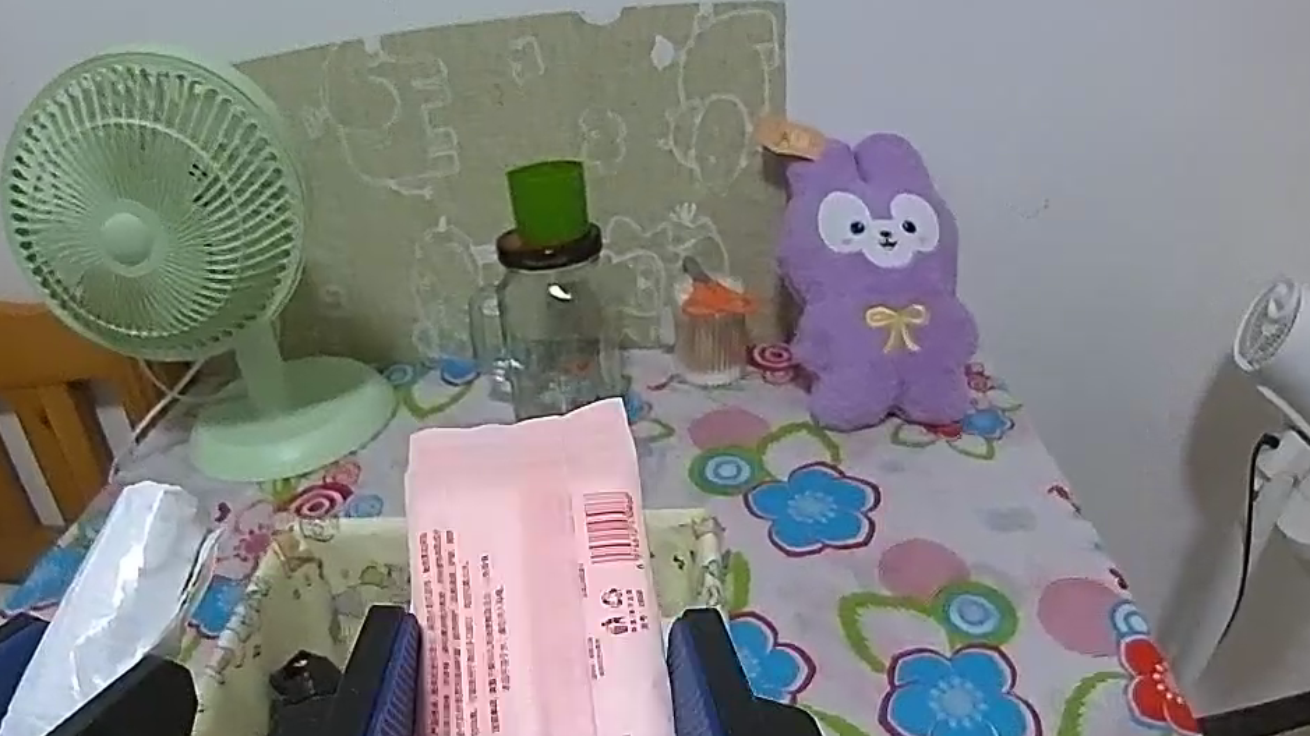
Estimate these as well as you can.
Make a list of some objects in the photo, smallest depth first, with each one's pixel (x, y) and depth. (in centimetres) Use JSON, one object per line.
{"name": "green electric fan", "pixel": [155, 201], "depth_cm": 46.0}
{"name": "purple plush toy", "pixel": [868, 244], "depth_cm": 55.6}
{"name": "glass jar", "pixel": [544, 345], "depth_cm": 58.2}
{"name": "small orange-lidded jar", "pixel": [713, 315], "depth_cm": 59.3}

